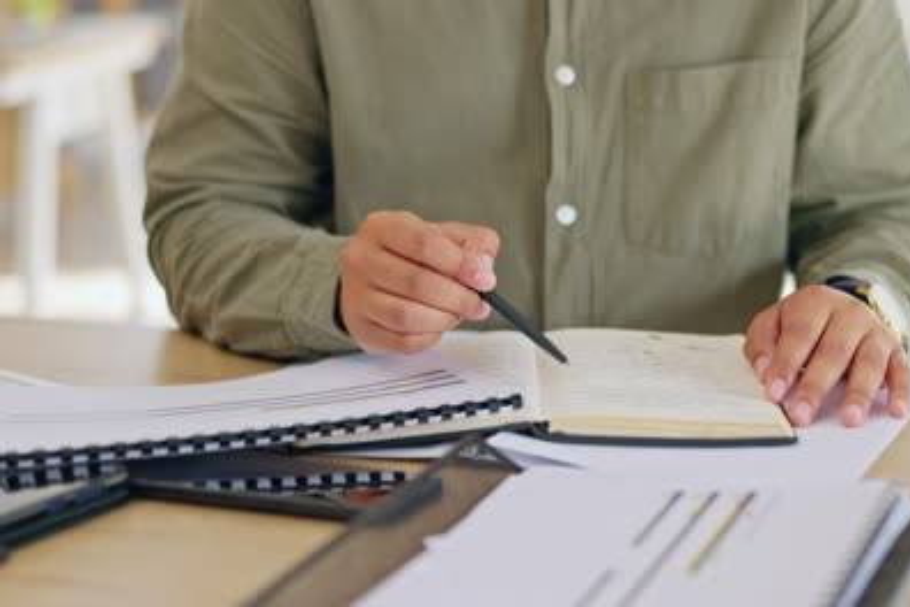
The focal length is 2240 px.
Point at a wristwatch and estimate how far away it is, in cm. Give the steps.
Pixel: (867, 300)
Edges: (835, 277), (906, 339)
Apparent size = √((906 − 835)² + (339 − 277)²) = 94 px
True size ≈ 6.0 cm
Distance from the camera = focal length × true size / apparent size = 2240 × 6.0 / 94 = 143.0 cm
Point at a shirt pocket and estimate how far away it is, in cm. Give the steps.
Pixel: (708, 155)
Edges: (662, 251), (754, 60)
Apparent size = √((754 − 662)² + (251 − 60)²) = 212 px
True size ≈ 15.4 cm
Distance from the camera = focal length × true size / apparent size = 2240 × 15.4 / 212 = 162.7 cm
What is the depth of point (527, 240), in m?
1.649
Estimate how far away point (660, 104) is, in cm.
162.3
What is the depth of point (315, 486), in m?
1.179
